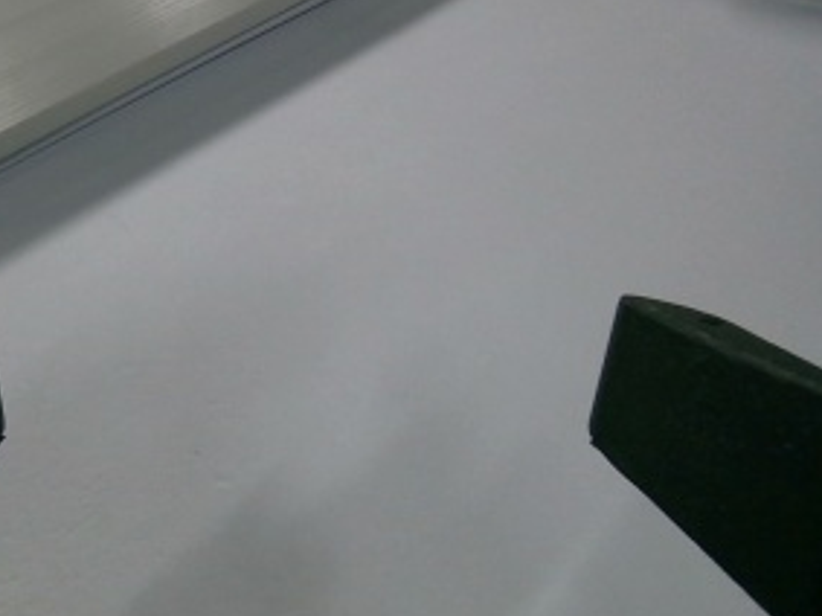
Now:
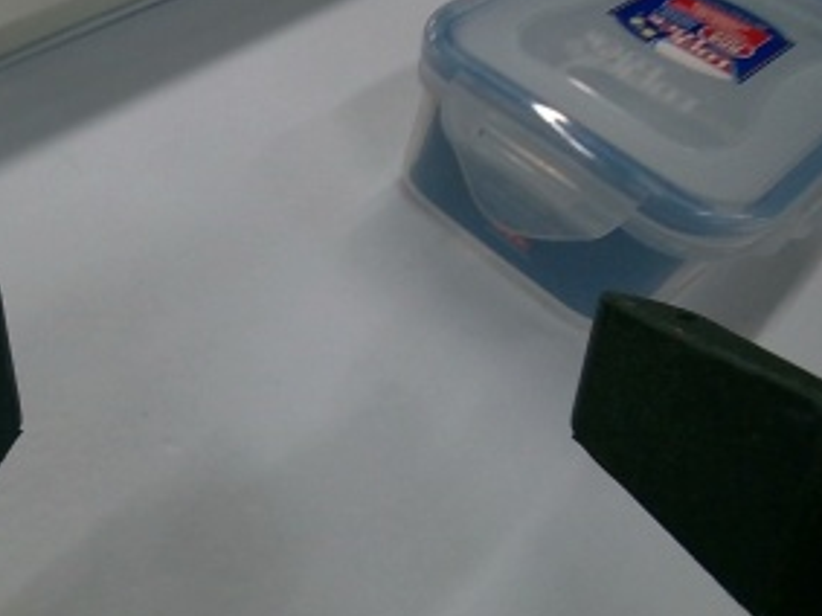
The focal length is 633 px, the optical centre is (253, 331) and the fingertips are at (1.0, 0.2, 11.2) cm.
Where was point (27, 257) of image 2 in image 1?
[89, 308]
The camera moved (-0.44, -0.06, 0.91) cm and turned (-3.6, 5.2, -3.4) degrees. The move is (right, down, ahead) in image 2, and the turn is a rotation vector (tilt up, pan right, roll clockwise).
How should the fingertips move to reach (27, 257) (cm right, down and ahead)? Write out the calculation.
In image 1: (89, 308)
Lens distortion: small
Corrected for the turn = (89, 308) rotated by (3.6, -5.2, 3.4) degrees = (28, 255)
Disparity in y = 255 − 257 = -2 px, too small to triangulate
Depth by eye ≈ 17.2 cm
Right of the camera = (x − centre x) × depth / focal length = (27 − 253) × 17.2 / 633 = -6.1 cm
Down from the camera = (y − centre y) × depth / focal length = (257 − 331) × 17.2 / 633 = -2.0 cm
From the fingertips = (right, down, depth) − fingertips = (-6.1, -2.0, 17.2) − (1.0, 0.2, 11.2) = (-7.1, -2.2, 6.0) cm
Between the fingers? no
